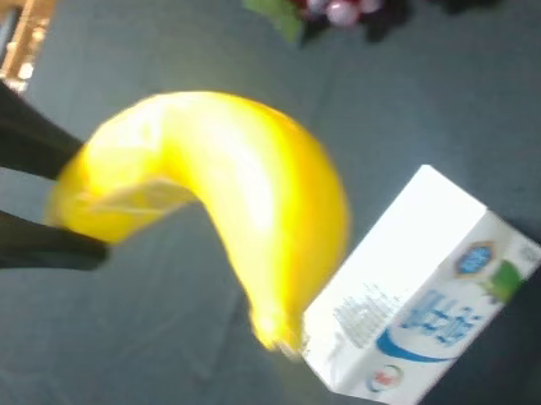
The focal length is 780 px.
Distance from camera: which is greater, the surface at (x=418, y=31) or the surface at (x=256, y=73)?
Farther: the surface at (x=256, y=73)
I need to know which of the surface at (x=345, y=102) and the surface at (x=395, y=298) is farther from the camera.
It's the surface at (x=345, y=102).
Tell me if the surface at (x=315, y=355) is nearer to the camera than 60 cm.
yep
